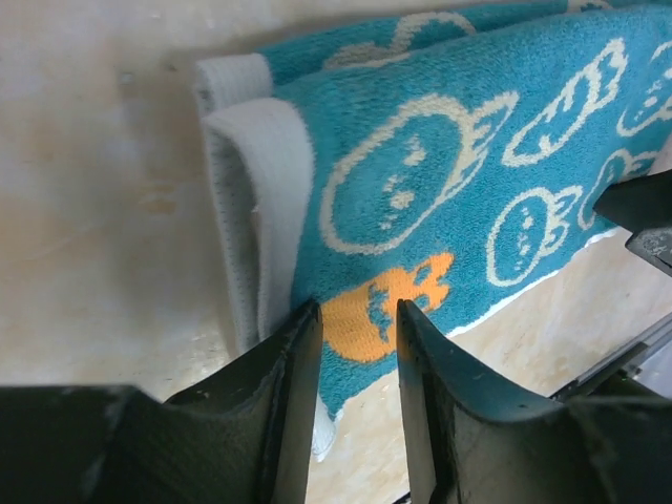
please estimate depth for the spot at (452,271)
(Unit: centimetres)
17.7cm
Going by depth from the camera, is the spot at (194,264) the nearer one relative to the spot at (627,133)?
yes
Let me check the distance from the spot at (284,338) to the spot at (124,303). (Unit: centimetres)
4.2cm
Checking: how far is the spot at (284,338) from my camera right now, in centimetres?
10.8cm
From the camera, how far is the spot at (124,303), in centimetres?
11.6cm
What's the camera's distance to the spot at (408,160), in centimetres?
12.7cm
Length of the straight line joining the spot at (326,29) and the spot at (627,133), in centimetres?
17.5cm
How far off is the spot at (326,29) from whoever took this picture, in centimetres?
11.3cm
